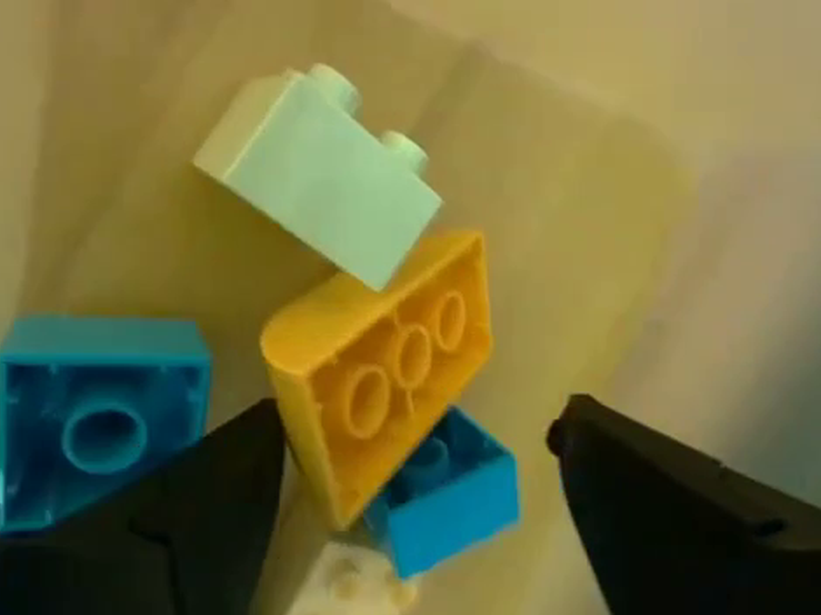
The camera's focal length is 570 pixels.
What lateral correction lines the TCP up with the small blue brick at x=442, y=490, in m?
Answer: 0.005 meters to the right.
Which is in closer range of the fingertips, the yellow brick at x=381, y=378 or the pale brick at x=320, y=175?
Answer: The yellow brick.
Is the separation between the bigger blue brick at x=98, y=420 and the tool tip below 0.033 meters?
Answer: No.
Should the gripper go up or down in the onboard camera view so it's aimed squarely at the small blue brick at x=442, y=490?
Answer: Down.
